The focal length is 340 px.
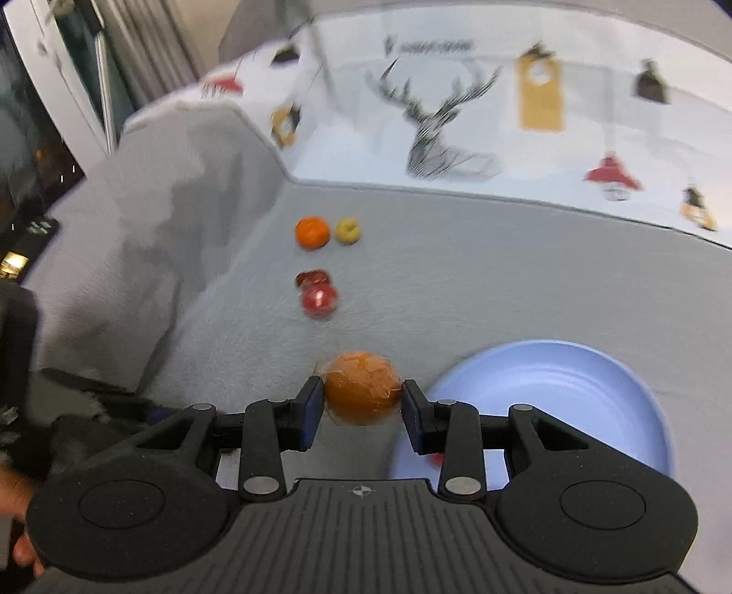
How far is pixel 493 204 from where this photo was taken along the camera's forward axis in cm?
35.6

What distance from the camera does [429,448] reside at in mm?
95

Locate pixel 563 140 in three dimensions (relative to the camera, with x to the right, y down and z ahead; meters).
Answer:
(0.260, -0.218, 0.352)

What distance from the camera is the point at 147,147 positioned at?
0.290 metres

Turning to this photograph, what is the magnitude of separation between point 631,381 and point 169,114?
21.83 inches

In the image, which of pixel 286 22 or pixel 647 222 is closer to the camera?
pixel 647 222

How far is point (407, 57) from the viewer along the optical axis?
1.298ft

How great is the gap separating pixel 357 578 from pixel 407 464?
0.181 metres

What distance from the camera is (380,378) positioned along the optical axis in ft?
0.460

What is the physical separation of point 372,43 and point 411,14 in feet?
0.251

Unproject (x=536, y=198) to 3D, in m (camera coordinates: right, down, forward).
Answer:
(0.201, -0.127, 0.348)

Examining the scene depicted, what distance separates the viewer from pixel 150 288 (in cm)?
28.9

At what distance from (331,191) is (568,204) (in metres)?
0.297

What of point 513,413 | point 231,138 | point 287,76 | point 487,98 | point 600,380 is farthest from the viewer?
point 287,76

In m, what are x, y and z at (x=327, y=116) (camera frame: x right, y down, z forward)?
(-0.058, -0.303, 0.482)

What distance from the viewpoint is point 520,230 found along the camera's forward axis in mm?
325

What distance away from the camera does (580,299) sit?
26.3 centimetres

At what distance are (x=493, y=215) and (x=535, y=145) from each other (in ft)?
0.458

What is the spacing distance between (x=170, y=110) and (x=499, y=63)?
0.446 metres

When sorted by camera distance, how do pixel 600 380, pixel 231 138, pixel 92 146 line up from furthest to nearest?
pixel 92 146 → pixel 231 138 → pixel 600 380

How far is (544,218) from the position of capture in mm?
328
